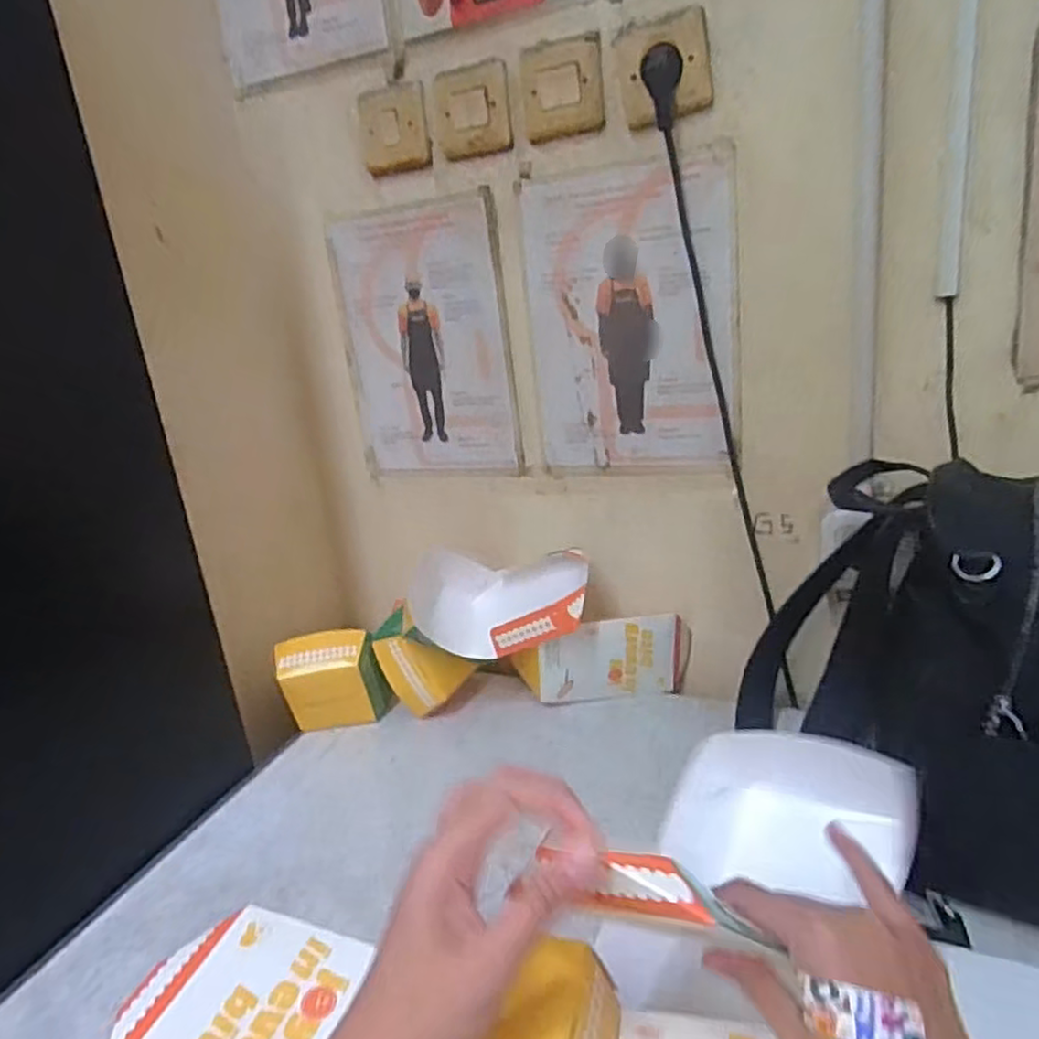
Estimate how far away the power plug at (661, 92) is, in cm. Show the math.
Edges: (672, 44), (659, 129)
Actual span ≈ 7.8 cm
Apparent span = √((672 - 659)² + (129 - 44)²) = 86 px
Focal length ≈ 710 px
Distance = focal length · actual span / apparent span = 710 · 7.8 / 86 = 64.4 cm
